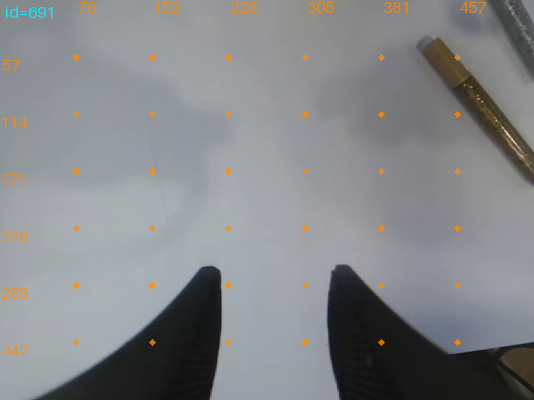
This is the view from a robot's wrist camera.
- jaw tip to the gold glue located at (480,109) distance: 0.21 meters
